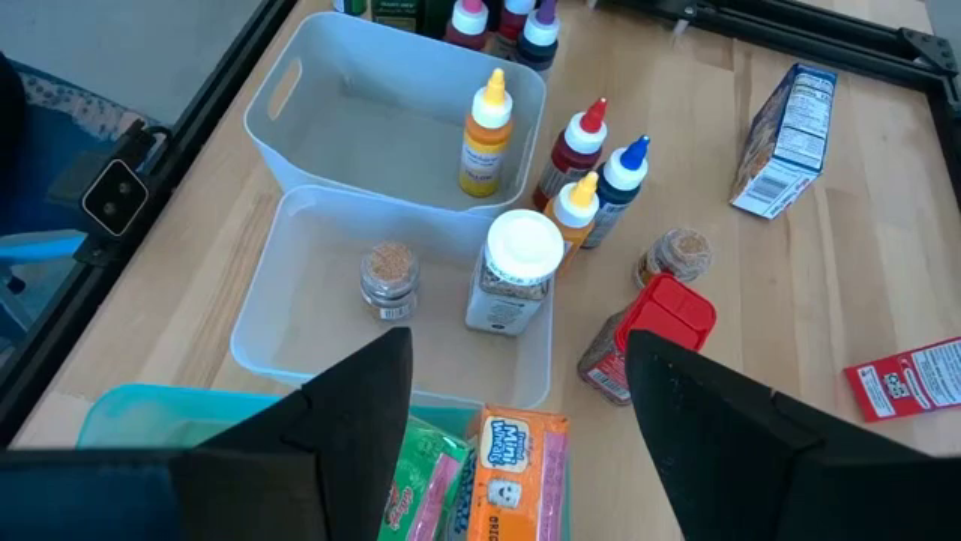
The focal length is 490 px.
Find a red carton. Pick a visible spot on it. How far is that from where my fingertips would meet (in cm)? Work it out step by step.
Where the fingertips would meet: at (526, 350), depth ~ 10.9 cm
Red carton: at (906, 385), depth ~ 34.2 cm
Ahead = object depth - fingertip depth = 34.2 - 10.9 = 23.3 cm
Right of the fingertips ~ 29.1 cm
Down from the fingertips ~ 6.5 cm
Straight-line distance = sqrt(ahead**2 + right**2 + down**2) = sqrt(23.3**2 + 29.1**2 + 6.5**2) = 37.8 cm
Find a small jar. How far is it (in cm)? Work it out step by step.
Location: (388, 265)
Opposite edges: (361, 281), (418, 281)
Apparent size = 418 - 361 = 57 px
Physical size ~ 3.7 cm
Depth = focal length * physical size / apparent size = 490 * 3.7 / 57 = 31.8 cm
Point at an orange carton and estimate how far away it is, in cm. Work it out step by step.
Location: (521, 442)
Opposite edges: (476, 473), (563, 476)
Apparent size = sqrt((563 - 476)**2 + (476 - 473)**2) = 87 px
Physical size ~ 3.7 cm
Depth = focal length * physical size / apparent size = 490 * 3.7 / 87 = 20.8 cm
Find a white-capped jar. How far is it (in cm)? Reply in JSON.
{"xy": [521, 254], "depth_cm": 27.4}
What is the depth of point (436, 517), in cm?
19.7
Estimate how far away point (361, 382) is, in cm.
7.6
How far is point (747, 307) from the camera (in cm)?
40.8
